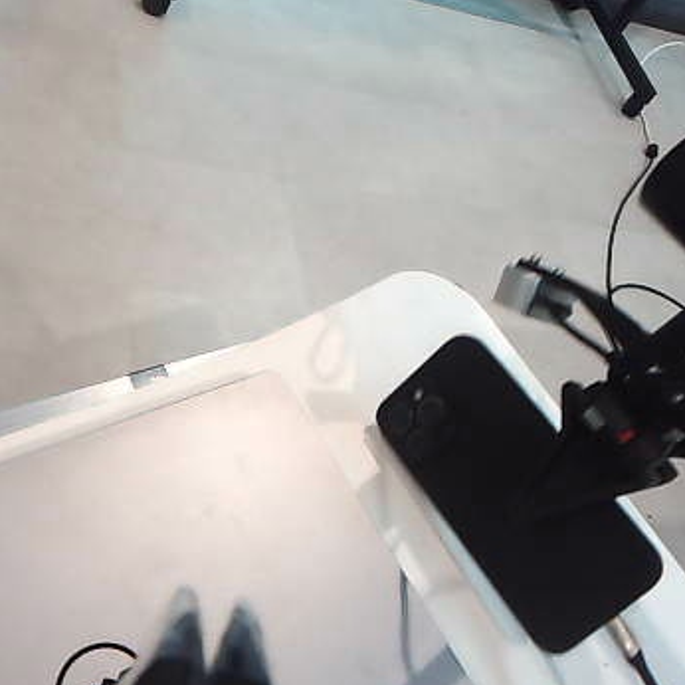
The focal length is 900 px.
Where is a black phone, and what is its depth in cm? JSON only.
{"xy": [468, 432], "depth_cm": 52.1}
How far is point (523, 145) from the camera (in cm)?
206.9
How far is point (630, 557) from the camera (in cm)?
48.2
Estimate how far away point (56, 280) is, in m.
1.361
